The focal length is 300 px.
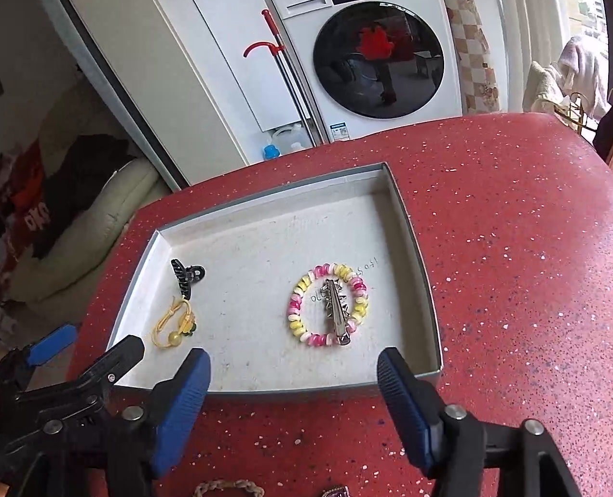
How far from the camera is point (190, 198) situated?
18.09 inches

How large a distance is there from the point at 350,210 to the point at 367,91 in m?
0.962

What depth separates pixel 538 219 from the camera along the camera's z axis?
0.719ft

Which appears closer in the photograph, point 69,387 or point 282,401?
point 69,387

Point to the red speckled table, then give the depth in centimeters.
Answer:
(542, 286), 18.0 centimeters

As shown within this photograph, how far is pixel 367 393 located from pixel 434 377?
0.147 ft

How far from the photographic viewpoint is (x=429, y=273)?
8.89 inches

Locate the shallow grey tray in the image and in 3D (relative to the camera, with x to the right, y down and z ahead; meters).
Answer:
[416, 257], at (0.079, 0.006, 0.202)

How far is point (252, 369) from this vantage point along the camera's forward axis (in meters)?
0.215

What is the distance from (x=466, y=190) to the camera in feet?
0.894

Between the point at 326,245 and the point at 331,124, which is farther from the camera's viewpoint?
the point at 331,124

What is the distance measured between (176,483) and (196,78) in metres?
0.967

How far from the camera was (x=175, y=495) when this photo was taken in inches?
6.09

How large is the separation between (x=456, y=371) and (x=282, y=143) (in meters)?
1.243

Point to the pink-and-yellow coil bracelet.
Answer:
(295,307)

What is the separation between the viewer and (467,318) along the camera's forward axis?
19.0cm

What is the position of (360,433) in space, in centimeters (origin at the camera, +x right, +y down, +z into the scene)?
(3.6, 11.8, 16.2)

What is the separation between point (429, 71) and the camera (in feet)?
3.071

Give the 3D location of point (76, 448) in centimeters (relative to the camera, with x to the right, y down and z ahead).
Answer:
(-6.4, 5.4, 5.0)

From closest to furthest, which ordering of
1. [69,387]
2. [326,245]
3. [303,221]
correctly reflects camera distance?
[69,387]
[326,245]
[303,221]
